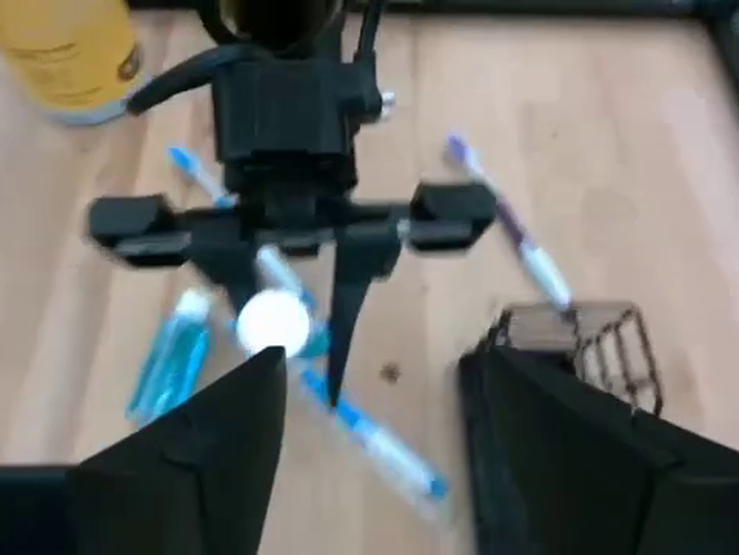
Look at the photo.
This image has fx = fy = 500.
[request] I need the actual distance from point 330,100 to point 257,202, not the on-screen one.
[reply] about 0.064 meters
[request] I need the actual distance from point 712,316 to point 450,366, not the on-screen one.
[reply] about 0.203 meters
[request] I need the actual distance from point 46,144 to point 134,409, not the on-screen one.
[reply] about 0.258 meters
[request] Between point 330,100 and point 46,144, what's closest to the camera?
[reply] point 330,100
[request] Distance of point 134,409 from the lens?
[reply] about 0.303 meters
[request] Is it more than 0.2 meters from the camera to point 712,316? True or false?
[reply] true
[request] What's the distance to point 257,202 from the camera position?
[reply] about 0.215 meters
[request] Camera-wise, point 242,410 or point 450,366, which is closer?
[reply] point 242,410
